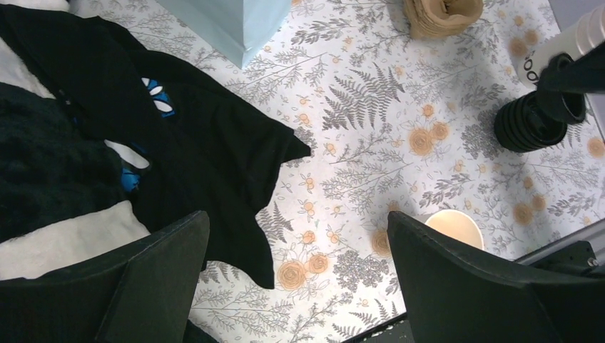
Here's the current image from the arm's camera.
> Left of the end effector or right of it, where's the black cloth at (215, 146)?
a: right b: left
b: left
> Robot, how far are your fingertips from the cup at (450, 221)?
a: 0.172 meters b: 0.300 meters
b: 0.300 meters
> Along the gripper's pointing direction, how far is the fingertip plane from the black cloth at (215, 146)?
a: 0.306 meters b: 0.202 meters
b: 0.202 meters
